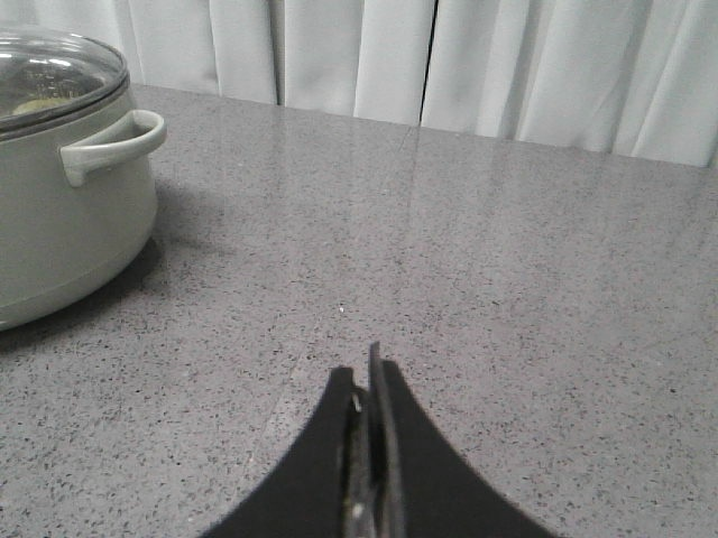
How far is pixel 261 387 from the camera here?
338mm

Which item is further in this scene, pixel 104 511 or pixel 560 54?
pixel 560 54

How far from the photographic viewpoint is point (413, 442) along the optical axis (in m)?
0.082

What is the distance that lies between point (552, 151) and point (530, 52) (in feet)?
0.403

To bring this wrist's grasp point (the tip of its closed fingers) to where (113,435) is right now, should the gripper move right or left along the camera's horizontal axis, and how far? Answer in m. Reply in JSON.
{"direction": "left", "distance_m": 0.134}

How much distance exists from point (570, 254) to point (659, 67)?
30.3 cm

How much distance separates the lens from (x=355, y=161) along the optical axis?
0.627 meters

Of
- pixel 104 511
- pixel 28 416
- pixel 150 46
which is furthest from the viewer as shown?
pixel 150 46

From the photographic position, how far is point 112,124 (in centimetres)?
34.8

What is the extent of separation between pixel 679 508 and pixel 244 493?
22.4 centimetres

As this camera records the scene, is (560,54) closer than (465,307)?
No

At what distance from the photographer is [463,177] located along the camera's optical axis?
612 mm

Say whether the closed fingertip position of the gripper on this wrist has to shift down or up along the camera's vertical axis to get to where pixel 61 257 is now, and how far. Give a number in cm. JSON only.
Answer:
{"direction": "up", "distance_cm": 3.1}

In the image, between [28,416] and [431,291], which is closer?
[28,416]

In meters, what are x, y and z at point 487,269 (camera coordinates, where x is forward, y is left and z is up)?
(0.462, -0.110, -0.011)

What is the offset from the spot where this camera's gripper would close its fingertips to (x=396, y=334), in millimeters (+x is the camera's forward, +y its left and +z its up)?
(269, -26, -23)

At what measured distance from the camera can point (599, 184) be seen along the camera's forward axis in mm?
619

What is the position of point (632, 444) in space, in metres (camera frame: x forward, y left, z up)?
(0.321, -0.159, -0.108)

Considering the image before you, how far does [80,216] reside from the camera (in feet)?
1.119

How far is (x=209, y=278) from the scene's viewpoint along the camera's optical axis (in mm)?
426

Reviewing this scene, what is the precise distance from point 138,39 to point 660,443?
76.4cm

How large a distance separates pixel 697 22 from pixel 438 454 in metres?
0.687

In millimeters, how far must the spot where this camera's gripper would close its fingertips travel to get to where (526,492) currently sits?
214

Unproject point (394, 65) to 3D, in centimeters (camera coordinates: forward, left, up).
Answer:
(70.1, -4.9, 24.1)

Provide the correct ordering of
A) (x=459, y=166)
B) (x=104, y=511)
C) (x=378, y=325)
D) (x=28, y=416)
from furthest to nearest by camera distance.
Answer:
(x=459, y=166), (x=378, y=325), (x=28, y=416), (x=104, y=511)

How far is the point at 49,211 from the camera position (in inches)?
12.75

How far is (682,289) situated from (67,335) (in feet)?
1.529
